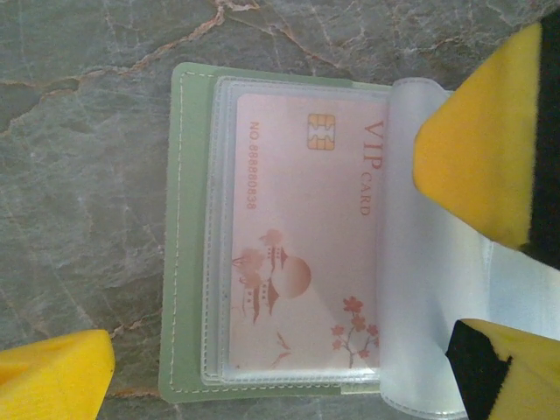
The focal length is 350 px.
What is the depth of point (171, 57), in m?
0.12
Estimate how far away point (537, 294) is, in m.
0.11
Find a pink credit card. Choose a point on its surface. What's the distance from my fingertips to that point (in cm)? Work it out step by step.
Where the fingertips would meet: pixel (280, 338), depth ≈ 9.4 cm
Pink credit card: pixel (310, 152), depth ≈ 10.8 cm
Ahead = object depth - fingertip depth = 10.8 - 9.4 = 1.4 cm
Right of the fingertips ≈ 1.0 cm
Down from the fingertips ≈ -5.3 cm
Distance = √(ahead² + right² + down²) = √(1.4² + 1.0² + (-5.3)²) = 5.6 cm
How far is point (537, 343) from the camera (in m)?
0.07
